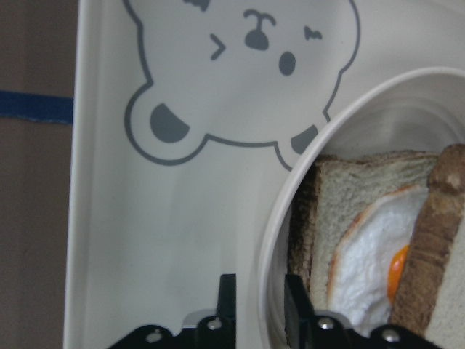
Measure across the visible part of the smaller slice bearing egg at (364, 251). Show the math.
True size ≈ 3.0 cm
Opposite edges: (338, 243), (394, 261)
Apparent size = sqrt((394 - 338)^2 + (261 - 243)^2) = 59 px
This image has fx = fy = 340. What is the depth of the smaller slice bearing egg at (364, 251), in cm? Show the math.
Distance = focal length * true size / apparent size = 340 * 3.0 / 59 = 17.3 cm
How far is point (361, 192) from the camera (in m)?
0.164
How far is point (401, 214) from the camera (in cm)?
16.8
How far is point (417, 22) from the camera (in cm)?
19.1
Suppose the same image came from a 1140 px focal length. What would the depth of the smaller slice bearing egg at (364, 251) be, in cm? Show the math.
Distance = focal length * true size / apparent size = 1140 * 3.0 / 59 = 58.0 cm
